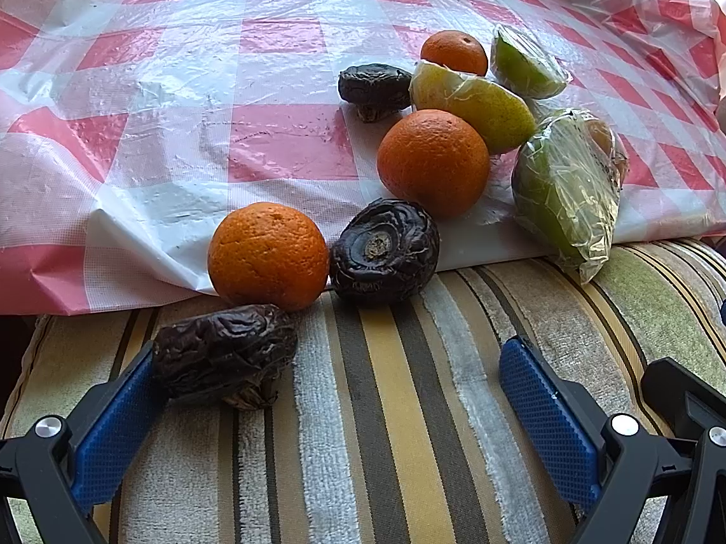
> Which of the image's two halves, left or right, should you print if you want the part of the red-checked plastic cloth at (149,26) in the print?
left
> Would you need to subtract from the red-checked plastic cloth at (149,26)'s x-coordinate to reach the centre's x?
no
